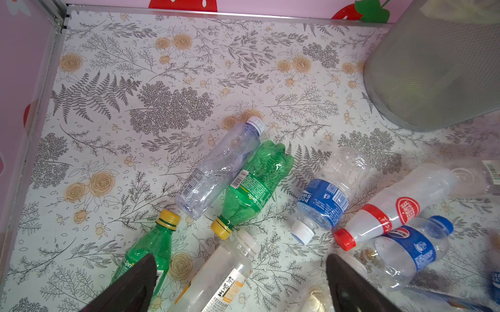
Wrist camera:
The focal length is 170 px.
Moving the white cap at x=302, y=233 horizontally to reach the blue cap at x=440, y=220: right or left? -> Right
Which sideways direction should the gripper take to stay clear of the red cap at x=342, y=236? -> Left
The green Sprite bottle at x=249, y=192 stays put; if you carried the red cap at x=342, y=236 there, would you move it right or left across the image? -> Left
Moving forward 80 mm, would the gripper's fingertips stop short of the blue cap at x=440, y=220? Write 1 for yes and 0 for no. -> 1
